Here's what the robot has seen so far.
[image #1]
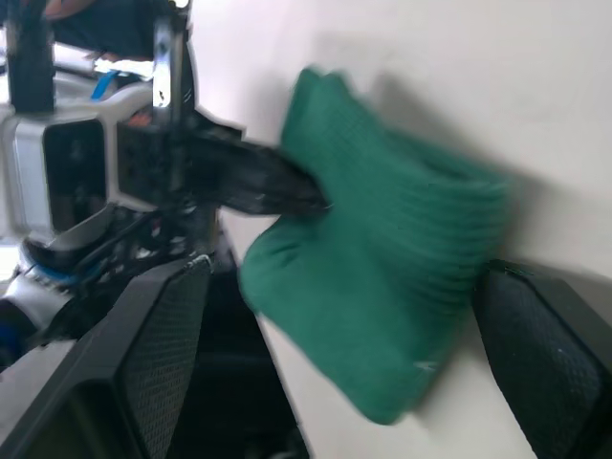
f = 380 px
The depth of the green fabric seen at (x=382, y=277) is 4 in.
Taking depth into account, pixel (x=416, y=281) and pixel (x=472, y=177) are 1 in apart.
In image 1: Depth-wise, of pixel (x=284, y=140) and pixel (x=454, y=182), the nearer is pixel (x=454, y=182).
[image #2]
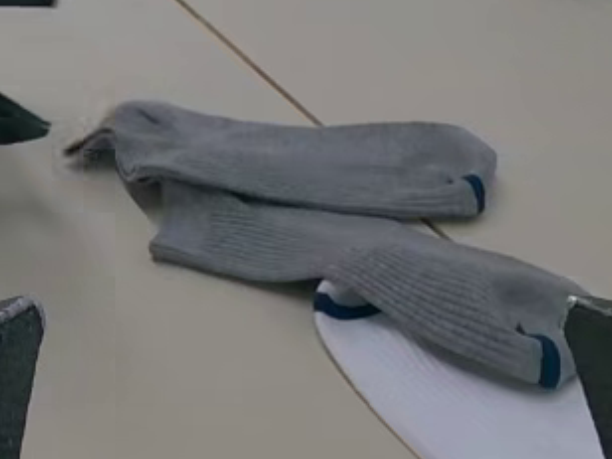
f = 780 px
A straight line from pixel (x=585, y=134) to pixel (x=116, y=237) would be 11 in long.
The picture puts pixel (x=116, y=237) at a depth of 12 in.
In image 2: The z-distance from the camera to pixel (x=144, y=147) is 14 in.
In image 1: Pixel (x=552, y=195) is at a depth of 3 in.
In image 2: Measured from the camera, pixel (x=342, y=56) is 20 in away.
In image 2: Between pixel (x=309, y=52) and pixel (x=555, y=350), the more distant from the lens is pixel (x=309, y=52).
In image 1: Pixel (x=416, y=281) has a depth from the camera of 4 in.
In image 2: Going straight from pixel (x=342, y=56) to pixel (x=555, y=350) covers 11 in.
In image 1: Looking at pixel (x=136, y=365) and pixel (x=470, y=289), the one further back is pixel (x=470, y=289).
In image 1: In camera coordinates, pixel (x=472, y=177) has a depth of 4 in.
